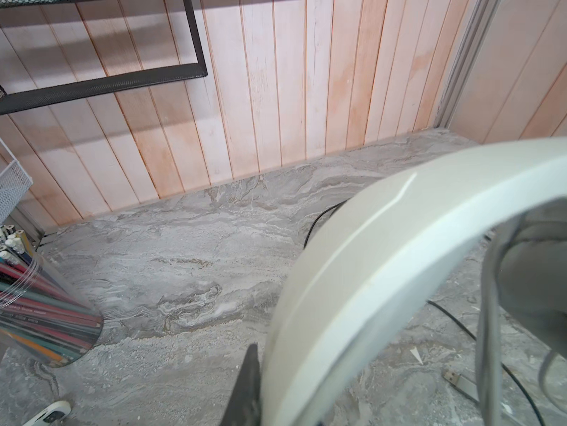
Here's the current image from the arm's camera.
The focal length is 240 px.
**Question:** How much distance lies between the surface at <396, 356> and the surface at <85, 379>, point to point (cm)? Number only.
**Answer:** 41.8

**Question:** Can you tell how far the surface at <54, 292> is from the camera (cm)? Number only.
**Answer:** 28.5

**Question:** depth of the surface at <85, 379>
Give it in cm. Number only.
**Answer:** 30.1

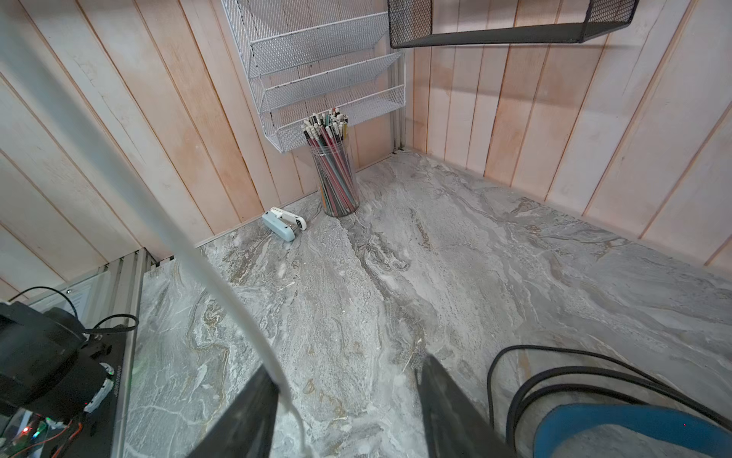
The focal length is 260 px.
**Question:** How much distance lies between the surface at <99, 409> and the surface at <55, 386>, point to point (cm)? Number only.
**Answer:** 5.8

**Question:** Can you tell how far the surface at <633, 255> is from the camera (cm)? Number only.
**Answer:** 36.7

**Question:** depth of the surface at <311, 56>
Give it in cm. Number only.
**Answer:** 51.9

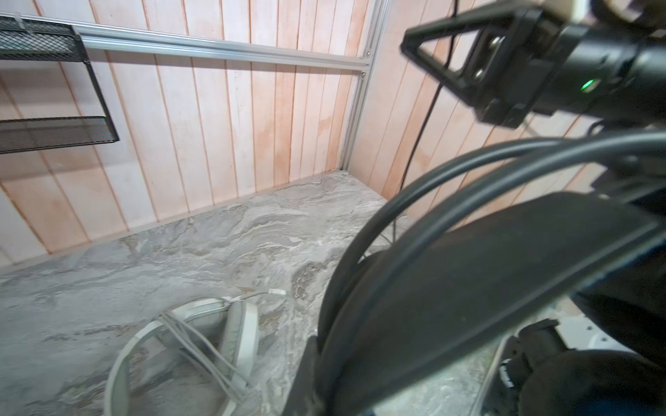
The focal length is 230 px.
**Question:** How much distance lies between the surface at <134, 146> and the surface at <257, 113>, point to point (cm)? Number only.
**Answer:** 30.3

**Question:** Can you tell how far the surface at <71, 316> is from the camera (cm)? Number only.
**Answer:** 40.8

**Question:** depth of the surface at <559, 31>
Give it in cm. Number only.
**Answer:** 14.9

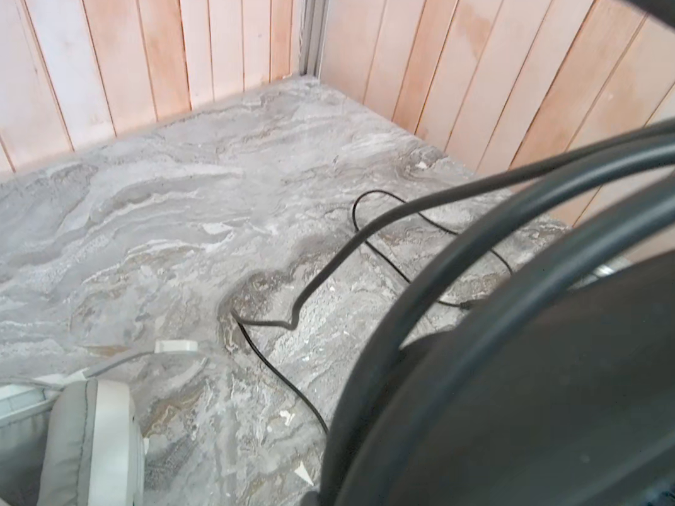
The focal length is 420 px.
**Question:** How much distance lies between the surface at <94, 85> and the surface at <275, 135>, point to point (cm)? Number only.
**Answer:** 25.6

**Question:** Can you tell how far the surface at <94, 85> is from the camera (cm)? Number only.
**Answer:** 59.2

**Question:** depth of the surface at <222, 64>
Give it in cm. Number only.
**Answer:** 74.3

